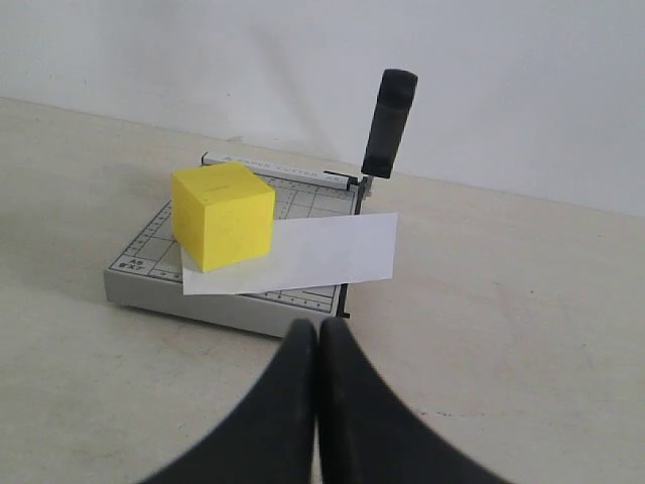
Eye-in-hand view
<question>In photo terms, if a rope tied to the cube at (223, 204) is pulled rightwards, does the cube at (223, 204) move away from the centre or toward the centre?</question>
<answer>toward the centre</answer>
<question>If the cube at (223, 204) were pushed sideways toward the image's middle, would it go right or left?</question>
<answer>right</answer>
